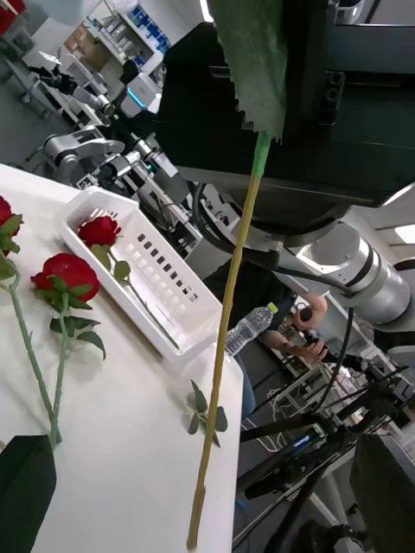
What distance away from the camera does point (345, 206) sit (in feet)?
0.548

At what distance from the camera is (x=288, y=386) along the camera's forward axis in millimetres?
4000

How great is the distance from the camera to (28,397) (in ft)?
1.104

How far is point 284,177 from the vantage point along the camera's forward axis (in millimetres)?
139

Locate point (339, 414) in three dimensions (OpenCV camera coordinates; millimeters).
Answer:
(471, 487, 1188)

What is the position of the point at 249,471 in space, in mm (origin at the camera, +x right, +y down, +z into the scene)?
(145, 645, 1112)

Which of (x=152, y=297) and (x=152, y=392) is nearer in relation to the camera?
(x=152, y=392)

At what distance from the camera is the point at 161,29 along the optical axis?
535.8 cm

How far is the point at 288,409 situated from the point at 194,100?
4.261 meters

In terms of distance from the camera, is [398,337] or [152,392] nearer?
[398,337]

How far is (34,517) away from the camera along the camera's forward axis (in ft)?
0.289

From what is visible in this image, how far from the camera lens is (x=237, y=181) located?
0.504 feet

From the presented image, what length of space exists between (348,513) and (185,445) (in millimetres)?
3415

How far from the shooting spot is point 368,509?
0.306ft

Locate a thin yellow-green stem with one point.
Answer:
[226, 319]

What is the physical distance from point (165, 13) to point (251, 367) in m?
5.546

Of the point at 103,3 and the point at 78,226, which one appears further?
the point at 103,3

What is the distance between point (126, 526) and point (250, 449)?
2.490 metres
